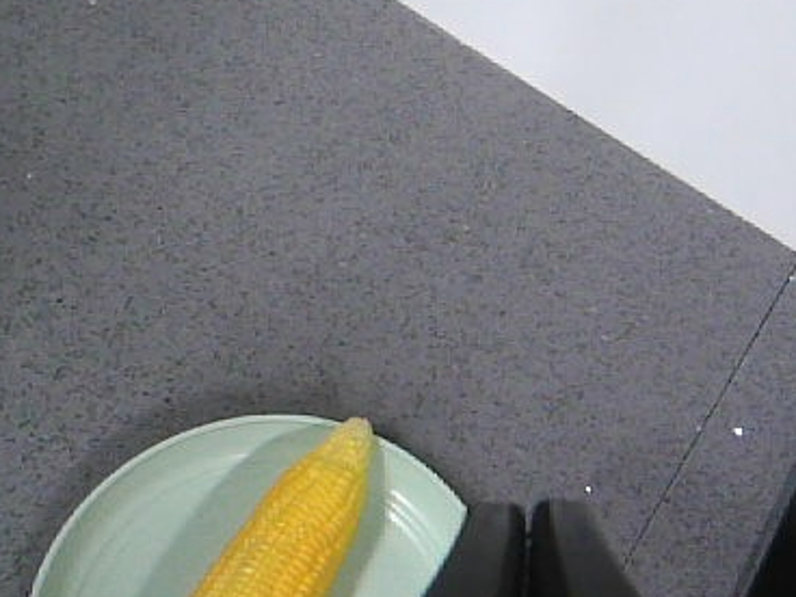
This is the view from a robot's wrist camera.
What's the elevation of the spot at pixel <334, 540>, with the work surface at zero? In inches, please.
Its height is 1.4 inches.

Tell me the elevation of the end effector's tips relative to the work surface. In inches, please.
I'd estimate 14.0 inches.

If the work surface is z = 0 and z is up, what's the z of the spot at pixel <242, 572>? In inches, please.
It's 1.5 inches up.

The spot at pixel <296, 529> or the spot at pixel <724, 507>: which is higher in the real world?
It's the spot at pixel <296, 529>.

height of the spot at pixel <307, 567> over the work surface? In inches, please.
Its height is 1.5 inches.

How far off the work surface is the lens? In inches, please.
The camera is at 18.3 inches.

